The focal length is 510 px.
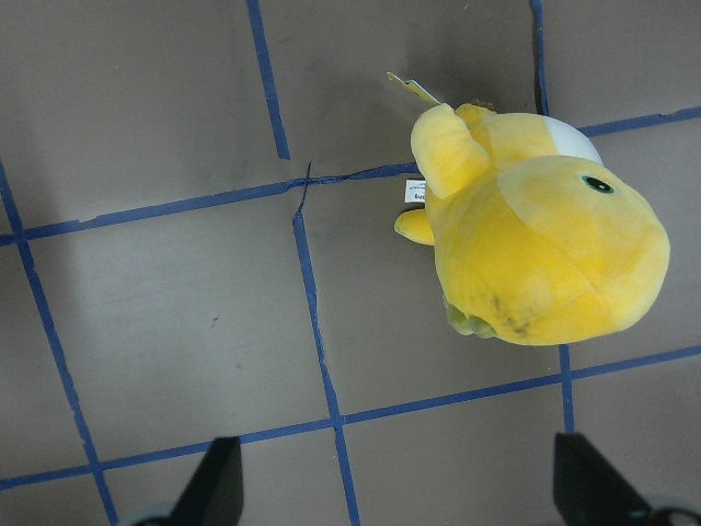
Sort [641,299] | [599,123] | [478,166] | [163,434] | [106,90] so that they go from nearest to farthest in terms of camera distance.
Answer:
[641,299], [478,166], [106,90], [599,123], [163,434]

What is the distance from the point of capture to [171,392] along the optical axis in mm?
492

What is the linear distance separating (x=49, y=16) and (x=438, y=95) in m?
0.330

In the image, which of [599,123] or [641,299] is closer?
[641,299]

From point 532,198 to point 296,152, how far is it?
24.2 centimetres

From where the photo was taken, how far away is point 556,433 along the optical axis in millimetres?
528

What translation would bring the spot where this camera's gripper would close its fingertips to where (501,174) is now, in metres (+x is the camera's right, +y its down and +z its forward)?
(0.074, -0.110, 0.133)

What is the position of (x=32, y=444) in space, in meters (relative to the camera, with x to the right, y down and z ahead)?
(-0.312, 0.175, 0.493)

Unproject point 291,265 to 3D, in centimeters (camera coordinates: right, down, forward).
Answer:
(-5.6, 0.1, 47.2)

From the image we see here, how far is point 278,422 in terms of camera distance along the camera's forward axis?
1.661ft

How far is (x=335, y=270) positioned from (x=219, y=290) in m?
0.110

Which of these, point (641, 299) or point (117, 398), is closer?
point (641, 299)

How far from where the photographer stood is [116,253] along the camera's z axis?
459 millimetres

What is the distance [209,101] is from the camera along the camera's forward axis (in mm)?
436

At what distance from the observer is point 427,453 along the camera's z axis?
52.4 centimetres

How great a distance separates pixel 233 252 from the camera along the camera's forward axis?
466mm

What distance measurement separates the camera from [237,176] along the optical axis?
0.452 meters

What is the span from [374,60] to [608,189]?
0.808 feet

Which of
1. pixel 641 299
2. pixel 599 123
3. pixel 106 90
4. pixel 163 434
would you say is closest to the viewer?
pixel 641 299

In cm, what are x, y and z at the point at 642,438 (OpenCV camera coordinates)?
(30.8, 18.5, 53.7)

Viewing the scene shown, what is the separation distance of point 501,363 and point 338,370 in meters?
0.162

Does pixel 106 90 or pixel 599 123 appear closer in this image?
pixel 106 90

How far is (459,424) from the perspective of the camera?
0.519 m

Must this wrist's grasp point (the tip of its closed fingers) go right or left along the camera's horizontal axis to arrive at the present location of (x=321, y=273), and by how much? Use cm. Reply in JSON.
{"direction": "left", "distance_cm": 4.1}

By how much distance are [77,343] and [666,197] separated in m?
0.572

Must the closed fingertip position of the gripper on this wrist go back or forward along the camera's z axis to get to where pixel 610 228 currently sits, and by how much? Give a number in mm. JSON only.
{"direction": "forward", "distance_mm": 94}

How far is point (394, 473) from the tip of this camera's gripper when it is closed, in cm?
40.0
